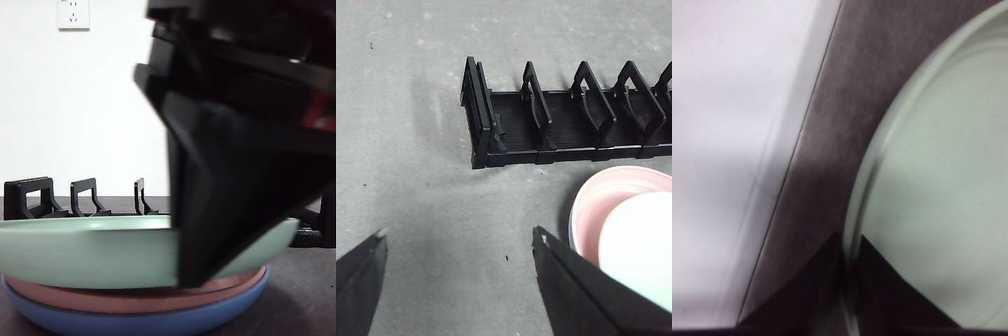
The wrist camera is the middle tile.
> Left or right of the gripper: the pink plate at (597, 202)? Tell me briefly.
The pink plate at (597, 202) lies to the gripper's right.
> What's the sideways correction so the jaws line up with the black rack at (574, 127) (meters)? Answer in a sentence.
Relative to the jaws, the side-to-side position of the black rack at (574, 127) is 0.155 m right.
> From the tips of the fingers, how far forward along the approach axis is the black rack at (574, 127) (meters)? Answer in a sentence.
The approach depth from the fingertips to the black rack at (574, 127) is about 0.345 m.
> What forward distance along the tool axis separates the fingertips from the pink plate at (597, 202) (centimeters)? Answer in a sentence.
Moving straight along its axis, the tool tip reaches the level of the pink plate at (597, 202) after 26.2 cm.
